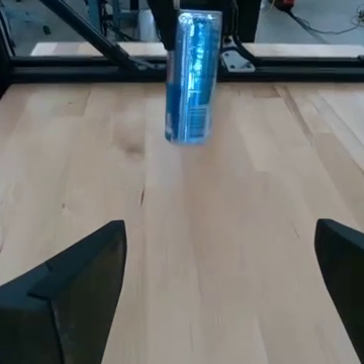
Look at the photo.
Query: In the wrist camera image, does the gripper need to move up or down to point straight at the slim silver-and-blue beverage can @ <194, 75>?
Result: Up
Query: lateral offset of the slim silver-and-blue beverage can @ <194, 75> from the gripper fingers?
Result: Left 0.4cm
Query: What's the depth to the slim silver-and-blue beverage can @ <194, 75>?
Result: ~33.6cm
